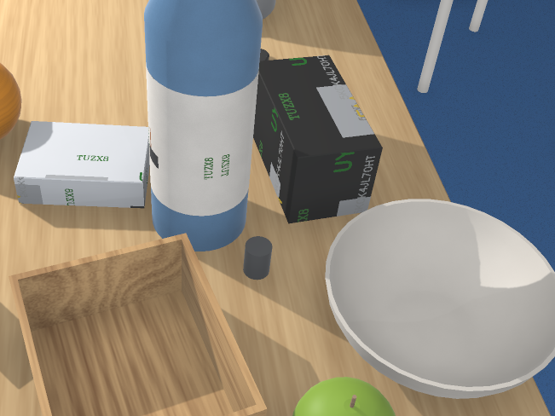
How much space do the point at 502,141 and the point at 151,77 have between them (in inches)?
58.60

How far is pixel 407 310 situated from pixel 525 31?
188.1cm

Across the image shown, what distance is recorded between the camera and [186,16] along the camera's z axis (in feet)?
1.505

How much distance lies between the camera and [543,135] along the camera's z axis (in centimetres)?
187.8

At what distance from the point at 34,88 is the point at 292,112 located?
0.267 m

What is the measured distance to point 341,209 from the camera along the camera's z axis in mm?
631

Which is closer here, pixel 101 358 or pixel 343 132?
pixel 101 358

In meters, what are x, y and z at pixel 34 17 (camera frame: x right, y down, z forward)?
(-0.255, -0.200, 0.806)

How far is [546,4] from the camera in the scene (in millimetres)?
2358

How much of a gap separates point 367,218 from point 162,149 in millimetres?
159

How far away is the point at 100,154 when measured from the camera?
2.038 ft

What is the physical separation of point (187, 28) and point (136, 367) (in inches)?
8.90

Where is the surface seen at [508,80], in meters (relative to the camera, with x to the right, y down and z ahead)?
(0.625, -0.345, 2.036)

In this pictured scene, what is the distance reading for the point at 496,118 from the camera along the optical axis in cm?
191.0

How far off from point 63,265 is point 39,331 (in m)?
0.061

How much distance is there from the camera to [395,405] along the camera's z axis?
513 mm

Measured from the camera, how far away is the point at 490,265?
58.0 centimetres

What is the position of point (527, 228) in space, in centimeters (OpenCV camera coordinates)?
(54.3, 4.5, 163.4)

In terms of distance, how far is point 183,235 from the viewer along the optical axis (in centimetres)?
52.6
